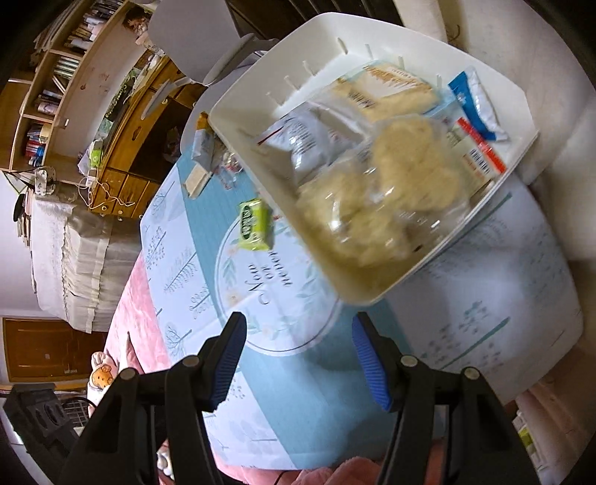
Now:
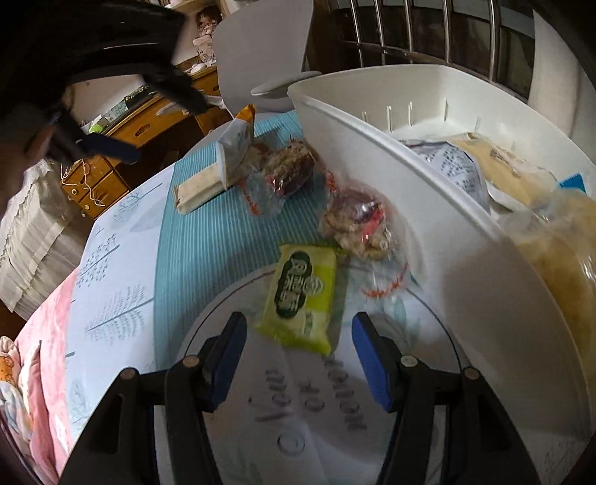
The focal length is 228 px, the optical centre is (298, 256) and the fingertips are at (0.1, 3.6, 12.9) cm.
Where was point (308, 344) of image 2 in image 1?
[260, 247]
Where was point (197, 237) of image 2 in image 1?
[206, 210]
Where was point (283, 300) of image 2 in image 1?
[244, 231]
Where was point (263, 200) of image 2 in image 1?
[229, 179]
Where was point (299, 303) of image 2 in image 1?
[250, 230]
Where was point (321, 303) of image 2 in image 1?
[258, 227]
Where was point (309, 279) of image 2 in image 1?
[252, 217]
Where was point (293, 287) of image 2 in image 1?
[247, 224]
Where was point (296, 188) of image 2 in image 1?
[241, 167]
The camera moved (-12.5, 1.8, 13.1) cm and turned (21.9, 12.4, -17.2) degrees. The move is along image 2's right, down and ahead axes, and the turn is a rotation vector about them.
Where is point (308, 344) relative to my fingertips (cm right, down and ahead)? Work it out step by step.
In image 1: (260, 247)
Lens distortion: small
Corrected for the turn = (260, 247) rotated by (-21.9, -12.4, 17.2) degrees = (194, 318)
Parallax in x = 194 − 308 = -114 px
Pixels from centre = 194 − 298 = -104 px
Depth = (focal length × move right − pixels from centre × move ahead) ÷ parallax = (228 × (-12.5) − (-104) × 13.1) ÷ (-114) = (-2850 − (-1362.4)) ÷ (-114) = -1487.6 ÷ (-114) = 13.0 cm
Right of the camera ≈ 0.6 cm
Down from the camera ≈ 5.3 cm
From the fingertips = (right, down, depth) − fingertips = (0.6, 5.3, 13.0) − (0.1, 3.6, 12.9) = (0.5, 1.7, 0.1) cm
Between the fingers? maybe
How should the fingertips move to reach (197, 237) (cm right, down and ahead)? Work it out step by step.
In image 1: (206, 210)
Lens distortion: small
Corrected for the turn = (206, 210) rotated by (-21.9, -12.4, 17.2) degrees = (153, 262)
Parallax in x = 153 − 197 = -44 px
Pixels from centre = 153 − 298 = -145 px
Depth = (focal length × move right − pixels from centre × move ahead) ÷ parallax = (228 × (-12.5) − (-145) × 13.1) ÷ (-44) = (-2850 − (-1899.5)) ÷ (-44) = -950.5 ÷ (-44) = 21.6 cm
Right of the camera ≈ -10.3 cm
Down from the camera ≈ -1.9 cm
From the fingertips = (right, down, depth) − fingertips = (-10.3, -1.9, 21.6) − (0.1, 3.6, 12.9) = (-10.4, -5.5, 8.7) cm
Between the fingers? no
